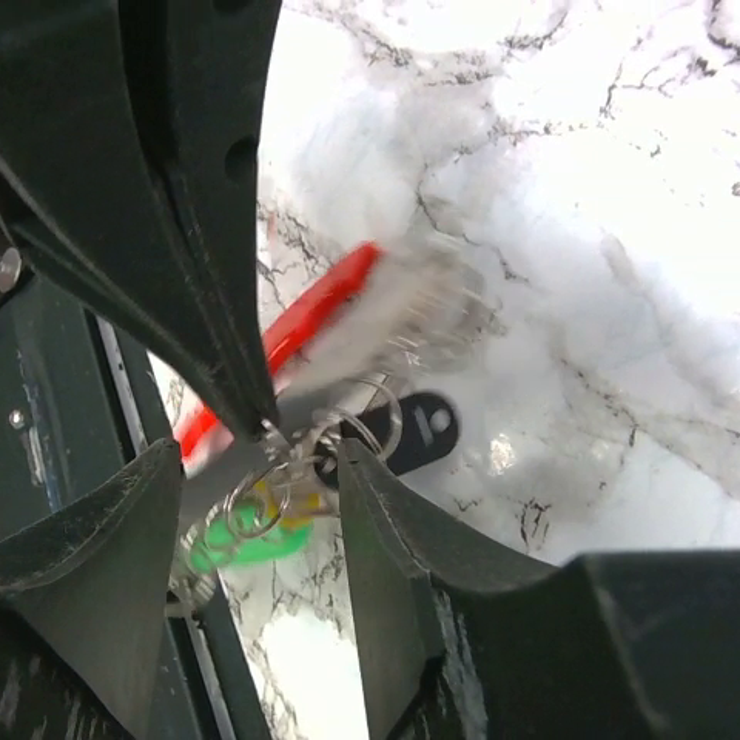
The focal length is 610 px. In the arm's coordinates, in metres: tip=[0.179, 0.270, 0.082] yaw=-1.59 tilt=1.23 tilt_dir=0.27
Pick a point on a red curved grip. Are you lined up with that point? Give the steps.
Red curved grip: at (299, 335)
Going straight down, the gripper lands at: (319, 462)
Gap right in the image ≈ -0.011 m
Gap up in the image ≈ 0.041 m
Image right, in the arm's axes = (cos(yaw), sin(yaw)) = (cos(-1.59), sin(-1.59)) = (-0.019, -1.000)
Image up, in the arm's axes = (-sin(yaw), cos(yaw)) = (1.000, -0.019)
Move = gap right × image right + gap up × image up = -0.011 × (-0.019, -1.000) + 0.041 × (1.000, -0.019) = (0.041, 0.010) m
New position = tip + move = (0.179, 0.270) + (0.041, 0.010) = (0.220, 0.280) m
Length of the move = √(0.041² + 0.010²) = 0.042 m
Lined up (within 0.02 m)? 0.042 ≥ 0.02, so no
